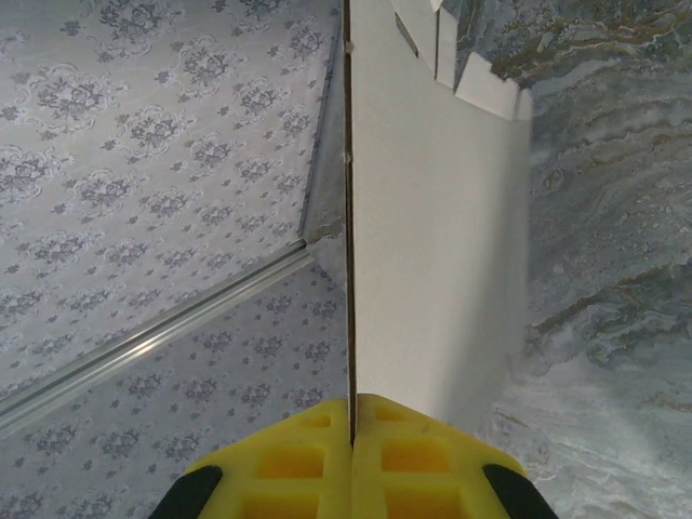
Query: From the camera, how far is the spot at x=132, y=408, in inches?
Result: 25.3
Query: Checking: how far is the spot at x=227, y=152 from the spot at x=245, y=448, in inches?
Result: 20.4
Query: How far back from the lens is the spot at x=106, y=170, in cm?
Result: 44.0
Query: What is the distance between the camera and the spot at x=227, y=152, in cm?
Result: 54.0
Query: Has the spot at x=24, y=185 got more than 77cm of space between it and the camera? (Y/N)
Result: N.
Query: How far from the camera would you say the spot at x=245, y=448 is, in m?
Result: 0.070
